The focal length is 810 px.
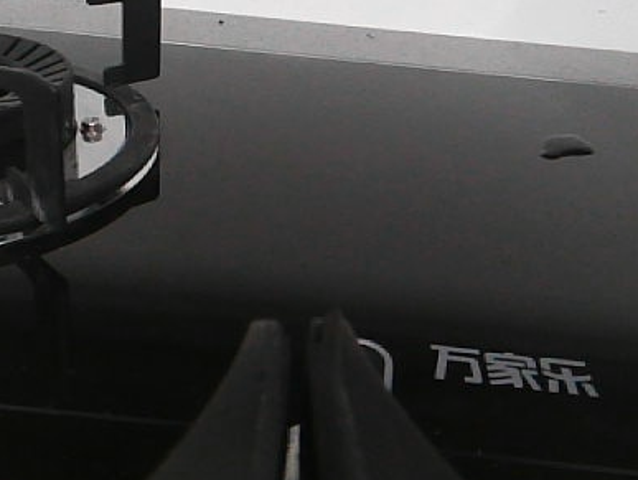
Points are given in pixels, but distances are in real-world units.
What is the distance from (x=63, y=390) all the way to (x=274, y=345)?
0.442 ft

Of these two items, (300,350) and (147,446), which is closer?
(300,350)

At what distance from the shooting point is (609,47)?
1.802 feet

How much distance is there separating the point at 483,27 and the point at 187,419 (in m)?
0.408

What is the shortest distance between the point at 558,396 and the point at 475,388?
0.023m

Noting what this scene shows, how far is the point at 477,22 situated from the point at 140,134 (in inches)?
11.56

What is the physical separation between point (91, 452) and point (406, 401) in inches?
3.27

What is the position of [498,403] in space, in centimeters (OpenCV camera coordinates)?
(4.9, 4.4, 23.2)

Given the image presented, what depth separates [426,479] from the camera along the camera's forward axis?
7.9cm

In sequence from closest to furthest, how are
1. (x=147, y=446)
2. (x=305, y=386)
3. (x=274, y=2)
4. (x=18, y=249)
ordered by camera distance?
(x=305, y=386), (x=147, y=446), (x=18, y=249), (x=274, y=2)

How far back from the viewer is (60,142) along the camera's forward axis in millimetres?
253

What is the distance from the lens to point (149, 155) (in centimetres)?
32.7

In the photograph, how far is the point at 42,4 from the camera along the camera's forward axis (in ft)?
1.722

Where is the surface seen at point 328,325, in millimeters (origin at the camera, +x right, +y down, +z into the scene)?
(1, 12, 114)

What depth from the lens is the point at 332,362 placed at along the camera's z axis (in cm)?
10.0

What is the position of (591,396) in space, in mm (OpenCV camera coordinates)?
(76, 43, 237)

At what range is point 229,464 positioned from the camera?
79 mm

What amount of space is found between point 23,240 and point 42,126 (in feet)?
0.142

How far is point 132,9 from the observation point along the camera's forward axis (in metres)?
0.357

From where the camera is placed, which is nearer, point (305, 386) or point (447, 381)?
point (305, 386)

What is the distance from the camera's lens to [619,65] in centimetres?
51.8

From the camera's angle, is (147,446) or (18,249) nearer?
(147,446)

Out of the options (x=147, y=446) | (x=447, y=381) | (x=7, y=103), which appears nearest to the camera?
(x=147, y=446)
